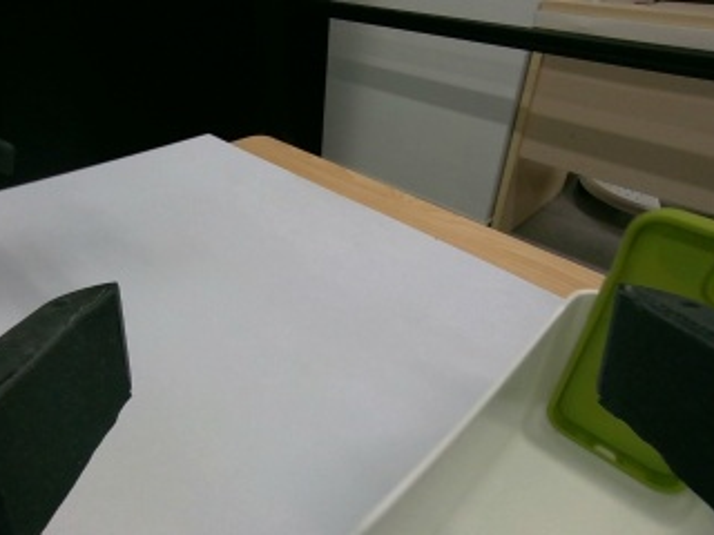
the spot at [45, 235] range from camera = 45 cm
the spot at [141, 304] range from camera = 38 cm
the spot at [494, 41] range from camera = 110 cm
